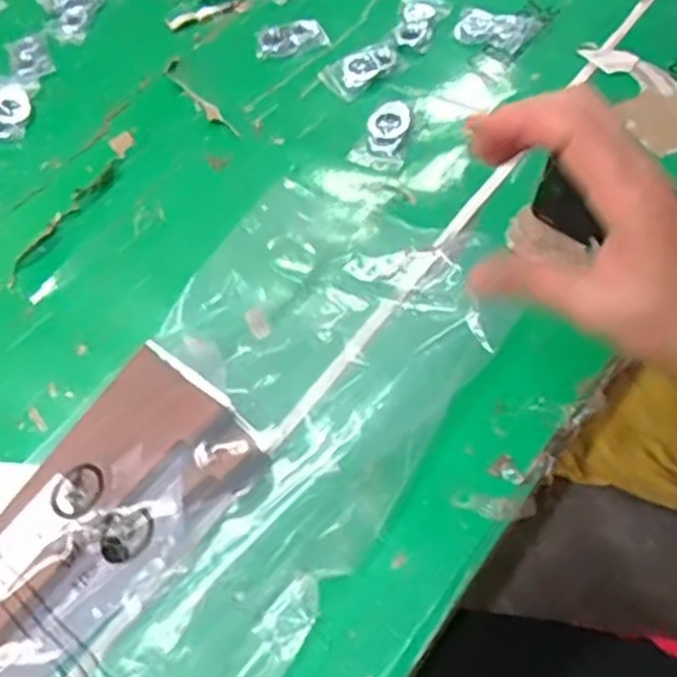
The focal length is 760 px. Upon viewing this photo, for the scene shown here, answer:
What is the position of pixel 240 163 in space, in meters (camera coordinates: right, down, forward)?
(-0.082, -0.146, 0.633)

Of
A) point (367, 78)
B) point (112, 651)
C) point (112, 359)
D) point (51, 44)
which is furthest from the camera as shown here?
point (51, 44)

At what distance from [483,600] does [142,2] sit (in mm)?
892

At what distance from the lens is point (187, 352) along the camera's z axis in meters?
0.544

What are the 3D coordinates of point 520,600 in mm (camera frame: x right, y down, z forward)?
(258, 371, 1085)

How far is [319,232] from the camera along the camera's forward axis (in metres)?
0.578

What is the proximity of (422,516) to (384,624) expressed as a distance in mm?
68

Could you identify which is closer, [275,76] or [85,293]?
[85,293]

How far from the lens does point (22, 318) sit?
585 millimetres

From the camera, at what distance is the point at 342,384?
50.6 centimetres

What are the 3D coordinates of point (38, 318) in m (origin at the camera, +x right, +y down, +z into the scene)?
(-0.230, -0.016, 0.584)

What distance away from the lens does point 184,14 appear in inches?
28.94

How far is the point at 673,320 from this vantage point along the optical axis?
12.97 inches

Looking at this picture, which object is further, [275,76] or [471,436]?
[275,76]

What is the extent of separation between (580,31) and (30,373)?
0.535m

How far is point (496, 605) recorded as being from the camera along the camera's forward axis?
1.093m

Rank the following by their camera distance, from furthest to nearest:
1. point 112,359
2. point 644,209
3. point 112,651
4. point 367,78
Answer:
1. point 367,78
2. point 112,359
3. point 112,651
4. point 644,209

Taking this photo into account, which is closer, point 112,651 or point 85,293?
point 112,651

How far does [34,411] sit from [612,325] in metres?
0.402

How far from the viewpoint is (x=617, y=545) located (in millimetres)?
1044

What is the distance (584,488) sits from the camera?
106.4cm

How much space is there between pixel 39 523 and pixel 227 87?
411 mm

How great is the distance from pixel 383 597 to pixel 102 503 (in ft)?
0.570
